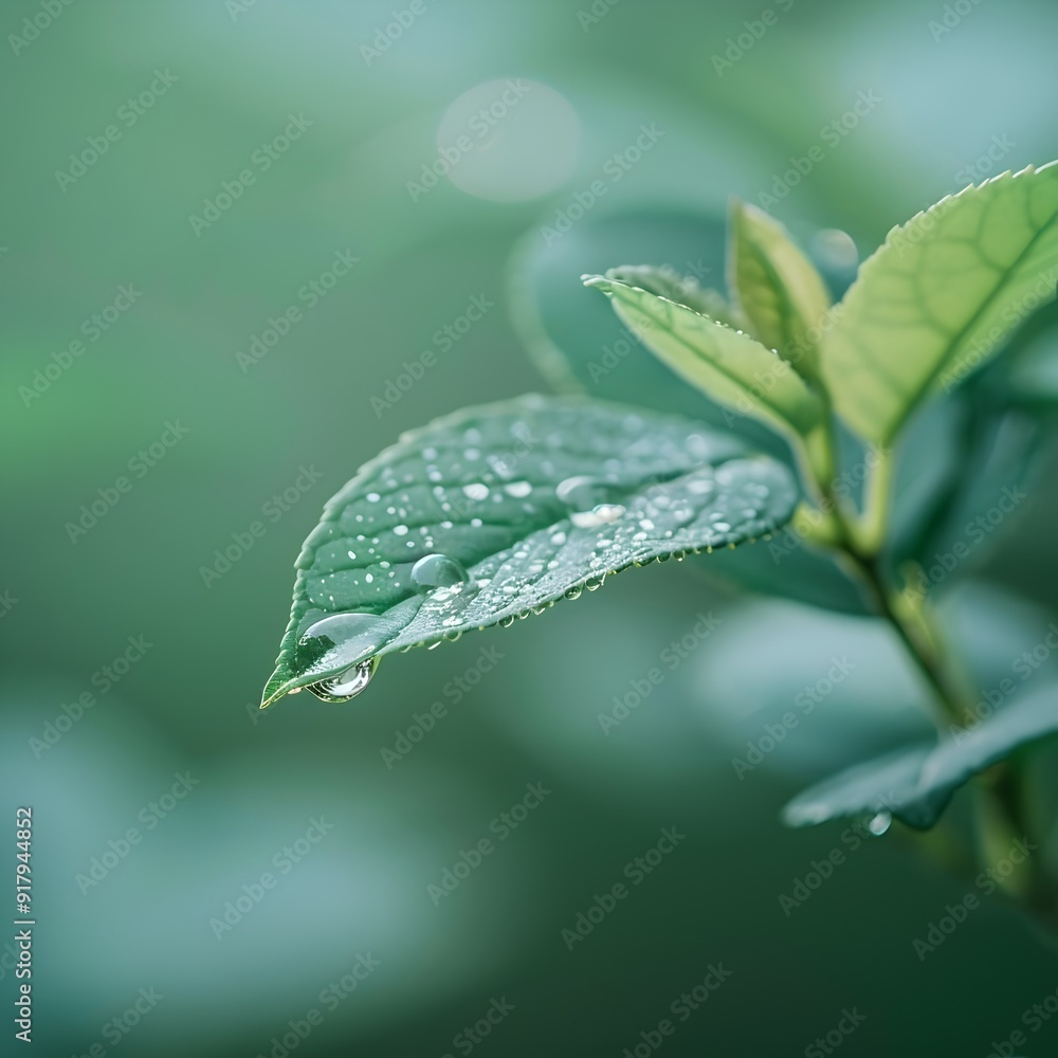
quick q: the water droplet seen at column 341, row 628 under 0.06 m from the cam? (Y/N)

N.

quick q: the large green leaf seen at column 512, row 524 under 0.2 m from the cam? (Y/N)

Y.

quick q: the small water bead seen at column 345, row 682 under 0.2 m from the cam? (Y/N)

Y.

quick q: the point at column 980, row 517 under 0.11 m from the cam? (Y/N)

N.

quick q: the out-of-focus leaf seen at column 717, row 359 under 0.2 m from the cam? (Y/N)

Y.

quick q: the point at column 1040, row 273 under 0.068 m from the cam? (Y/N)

N.

